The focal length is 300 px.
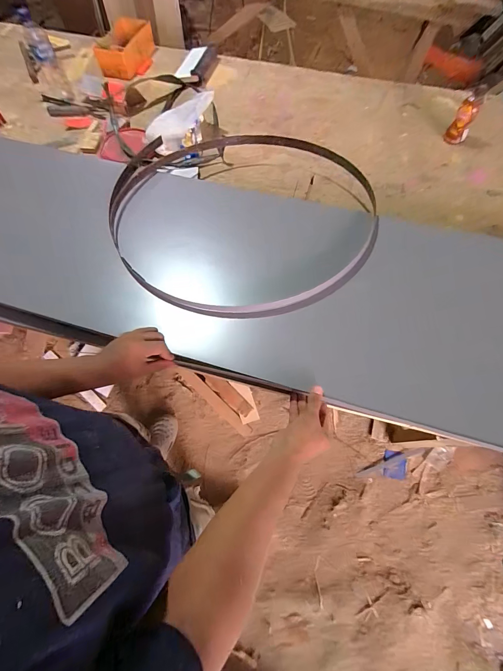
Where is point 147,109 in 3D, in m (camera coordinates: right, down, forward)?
(-0.370, -0.807, 1.076)

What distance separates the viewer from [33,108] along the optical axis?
110.0 centimetres

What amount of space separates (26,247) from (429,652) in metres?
2.024

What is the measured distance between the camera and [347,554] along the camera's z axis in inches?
48.72

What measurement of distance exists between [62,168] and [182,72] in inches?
23.81

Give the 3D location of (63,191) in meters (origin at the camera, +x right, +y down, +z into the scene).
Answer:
(-0.578, -0.441, 0.925)

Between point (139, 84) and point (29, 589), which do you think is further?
point (139, 84)

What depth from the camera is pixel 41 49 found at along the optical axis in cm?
103.3

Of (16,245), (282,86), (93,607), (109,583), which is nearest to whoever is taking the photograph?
(93,607)

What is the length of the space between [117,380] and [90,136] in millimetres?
929

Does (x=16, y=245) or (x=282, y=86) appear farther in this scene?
(x=282, y=86)

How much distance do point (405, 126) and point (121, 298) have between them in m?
1.155

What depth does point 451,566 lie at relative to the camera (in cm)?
121.2

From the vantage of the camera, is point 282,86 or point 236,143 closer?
point 236,143

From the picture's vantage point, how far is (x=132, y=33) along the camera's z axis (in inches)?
47.42

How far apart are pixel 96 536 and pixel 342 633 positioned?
1359 millimetres

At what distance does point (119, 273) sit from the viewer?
105.4 centimetres

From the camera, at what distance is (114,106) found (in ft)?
3.410

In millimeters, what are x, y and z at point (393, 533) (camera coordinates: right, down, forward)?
(587, 819, 1245)

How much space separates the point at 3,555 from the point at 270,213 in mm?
776

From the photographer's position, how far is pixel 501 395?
52.2 cm

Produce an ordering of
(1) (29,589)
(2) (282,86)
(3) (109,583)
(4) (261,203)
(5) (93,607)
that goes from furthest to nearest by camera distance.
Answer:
(2) (282,86)
(4) (261,203)
(3) (109,583)
(5) (93,607)
(1) (29,589)

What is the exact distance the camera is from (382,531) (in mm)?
1254
